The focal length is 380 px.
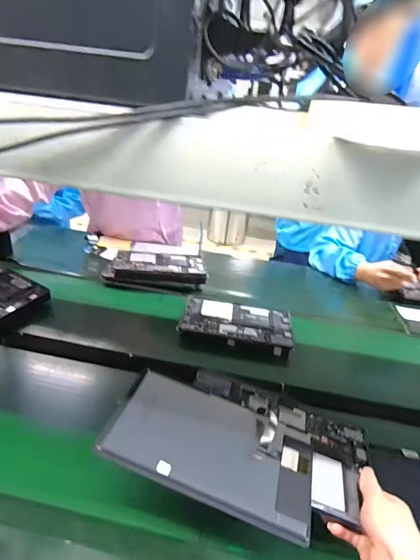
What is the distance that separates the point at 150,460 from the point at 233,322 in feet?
1.63

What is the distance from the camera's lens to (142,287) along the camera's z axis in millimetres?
1038

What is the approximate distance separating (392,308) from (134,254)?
2.473 feet

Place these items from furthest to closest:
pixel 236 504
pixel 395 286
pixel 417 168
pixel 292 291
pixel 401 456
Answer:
pixel 292 291, pixel 395 286, pixel 401 456, pixel 236 504, pixel 417 168

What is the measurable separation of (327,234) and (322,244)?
4.3cm

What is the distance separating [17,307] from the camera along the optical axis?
825 mm

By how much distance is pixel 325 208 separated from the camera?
25.0 centimetres

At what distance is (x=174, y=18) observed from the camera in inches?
9.26

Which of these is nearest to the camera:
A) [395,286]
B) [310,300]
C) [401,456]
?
[401,456]

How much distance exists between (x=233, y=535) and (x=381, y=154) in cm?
44.5

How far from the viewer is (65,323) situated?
1073 millimetres

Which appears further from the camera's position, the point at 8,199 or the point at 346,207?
the point at 8,199

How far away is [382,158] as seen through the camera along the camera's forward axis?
23.1 centimetres

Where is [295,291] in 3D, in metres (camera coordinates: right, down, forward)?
(0.376, 0.064, 1.721)

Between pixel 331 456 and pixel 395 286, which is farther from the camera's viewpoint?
pixel 395 286

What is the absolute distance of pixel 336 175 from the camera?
240 mm

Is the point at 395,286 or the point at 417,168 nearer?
the point at 417,168

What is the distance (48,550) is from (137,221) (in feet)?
3.47

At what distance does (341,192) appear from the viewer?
0.800 feet

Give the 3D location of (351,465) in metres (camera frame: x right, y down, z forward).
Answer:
(0.186, 0.246, 0.482)

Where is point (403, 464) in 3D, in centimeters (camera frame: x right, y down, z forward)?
(30.0, 28.9, 57.6)

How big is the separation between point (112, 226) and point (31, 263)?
0.32 m

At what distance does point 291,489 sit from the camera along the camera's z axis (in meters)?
0.41
